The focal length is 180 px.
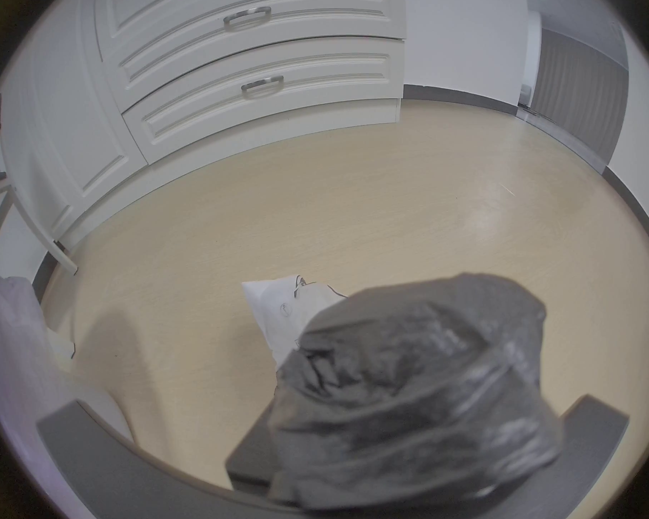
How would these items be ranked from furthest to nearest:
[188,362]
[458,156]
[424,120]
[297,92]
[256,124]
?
1. [424,120]
2. [256,124]
3. [297,92]
4. [458,156]
5. [188,362]

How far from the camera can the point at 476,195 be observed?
241 mm

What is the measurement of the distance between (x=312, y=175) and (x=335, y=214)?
12.5 cm

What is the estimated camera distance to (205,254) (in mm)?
234

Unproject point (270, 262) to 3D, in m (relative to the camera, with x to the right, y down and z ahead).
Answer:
(-0.062, 0.003, 0.210)

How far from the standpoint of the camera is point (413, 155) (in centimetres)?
33.5

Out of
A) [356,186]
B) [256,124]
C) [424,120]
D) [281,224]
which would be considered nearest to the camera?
[281,224]

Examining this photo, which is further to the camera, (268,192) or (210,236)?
(268,192)

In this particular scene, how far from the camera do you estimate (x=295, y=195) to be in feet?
0.941

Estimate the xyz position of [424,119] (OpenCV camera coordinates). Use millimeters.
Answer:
(370, -521, 530)

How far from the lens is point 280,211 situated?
10.49 inches

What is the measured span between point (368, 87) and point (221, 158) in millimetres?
472

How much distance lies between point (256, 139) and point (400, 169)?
1.351 ft

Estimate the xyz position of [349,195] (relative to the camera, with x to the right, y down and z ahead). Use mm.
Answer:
(37, -97, 269)

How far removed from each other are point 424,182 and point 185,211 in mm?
458

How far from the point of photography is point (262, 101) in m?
0.372

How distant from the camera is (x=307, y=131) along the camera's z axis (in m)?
0.476

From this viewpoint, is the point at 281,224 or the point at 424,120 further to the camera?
the point at 424,120

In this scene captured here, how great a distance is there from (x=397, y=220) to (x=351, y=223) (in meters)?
0.060

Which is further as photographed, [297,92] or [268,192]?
[297,92]

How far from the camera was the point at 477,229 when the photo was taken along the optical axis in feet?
0.653

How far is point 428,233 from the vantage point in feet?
0.675

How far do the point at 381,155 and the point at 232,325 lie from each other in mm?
393
